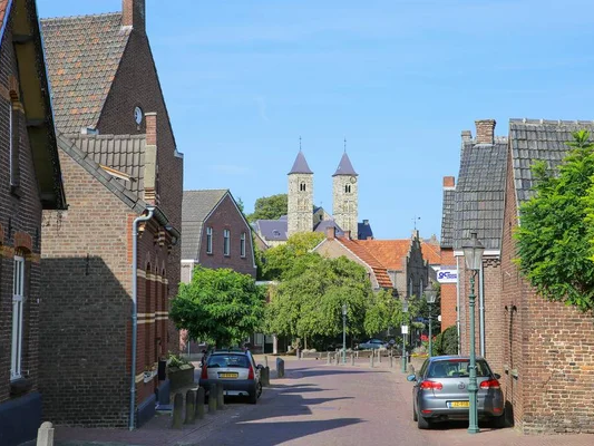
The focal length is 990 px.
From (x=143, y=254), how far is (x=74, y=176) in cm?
223

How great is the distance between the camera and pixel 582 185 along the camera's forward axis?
14551 mm

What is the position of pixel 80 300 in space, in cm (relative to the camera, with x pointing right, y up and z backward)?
(-440, -158, -2019)

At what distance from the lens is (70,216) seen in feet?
67.1

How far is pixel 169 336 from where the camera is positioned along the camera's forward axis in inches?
1520

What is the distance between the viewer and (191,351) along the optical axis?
62914 mm

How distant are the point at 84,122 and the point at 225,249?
38457 millimetres

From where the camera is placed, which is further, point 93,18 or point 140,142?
point 93,18

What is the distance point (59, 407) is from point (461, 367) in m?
8.24

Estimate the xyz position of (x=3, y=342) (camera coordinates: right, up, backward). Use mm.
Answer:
(-4210, -1721, -14248)

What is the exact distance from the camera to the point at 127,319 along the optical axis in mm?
20144

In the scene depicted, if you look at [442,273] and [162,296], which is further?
[442,273]

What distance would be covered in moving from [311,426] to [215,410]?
4487 mm

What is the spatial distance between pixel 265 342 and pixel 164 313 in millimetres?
48097

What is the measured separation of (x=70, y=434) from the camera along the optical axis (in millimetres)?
18311

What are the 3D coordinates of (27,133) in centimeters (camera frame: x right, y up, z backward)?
(-436, 145, -1602)

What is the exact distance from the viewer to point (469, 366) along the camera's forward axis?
19532mm

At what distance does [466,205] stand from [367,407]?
8927 mm

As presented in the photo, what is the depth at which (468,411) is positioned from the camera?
1991 centimetres

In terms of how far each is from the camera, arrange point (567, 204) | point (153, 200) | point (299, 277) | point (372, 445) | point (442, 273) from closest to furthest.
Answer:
point (567, 204), point (372, 445), point (153, 200), point (442, 273), point (299, 277)

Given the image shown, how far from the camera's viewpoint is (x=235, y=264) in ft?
228

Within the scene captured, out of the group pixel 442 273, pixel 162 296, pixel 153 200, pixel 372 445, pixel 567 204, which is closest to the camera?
pixel 567 204
